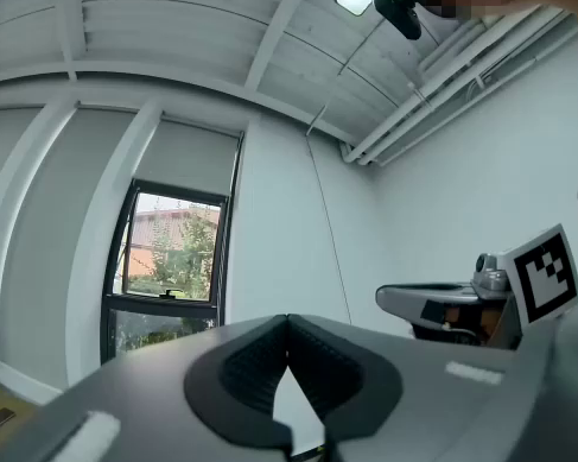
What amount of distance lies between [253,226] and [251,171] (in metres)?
0.414

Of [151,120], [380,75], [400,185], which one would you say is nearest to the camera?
[151,120]

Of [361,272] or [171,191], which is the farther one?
[361,272]

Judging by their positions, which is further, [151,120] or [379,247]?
[379,247]

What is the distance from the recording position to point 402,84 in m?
1.250

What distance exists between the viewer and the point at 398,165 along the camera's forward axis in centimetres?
171.1

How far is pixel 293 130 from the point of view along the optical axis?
5.333 ft

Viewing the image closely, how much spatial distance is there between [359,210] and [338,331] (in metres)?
1.718

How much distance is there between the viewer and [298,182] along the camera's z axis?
1391mm

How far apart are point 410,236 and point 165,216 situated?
6.965 feet

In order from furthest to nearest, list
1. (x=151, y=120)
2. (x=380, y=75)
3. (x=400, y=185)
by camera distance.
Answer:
(x=400, y=185) → (x=380, y=75) → (x=151, y=120)

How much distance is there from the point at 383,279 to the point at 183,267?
167.0 cm

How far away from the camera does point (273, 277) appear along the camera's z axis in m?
1.033

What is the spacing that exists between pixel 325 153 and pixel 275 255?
4.038ft

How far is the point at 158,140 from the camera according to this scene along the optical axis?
114.1 cm

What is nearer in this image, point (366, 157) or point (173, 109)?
point (173, 109)

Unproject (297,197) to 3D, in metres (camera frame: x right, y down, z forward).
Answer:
(0.062, -0.251, 1.330)

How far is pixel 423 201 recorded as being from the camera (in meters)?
1.445

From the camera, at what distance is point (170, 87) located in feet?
3.621

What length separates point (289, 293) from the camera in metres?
1.042

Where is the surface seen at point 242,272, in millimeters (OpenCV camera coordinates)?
(-255, 230, 958)

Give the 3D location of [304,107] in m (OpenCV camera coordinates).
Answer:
(0.158, -1.241, 1.583)

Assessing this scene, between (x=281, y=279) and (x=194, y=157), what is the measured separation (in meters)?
1.141
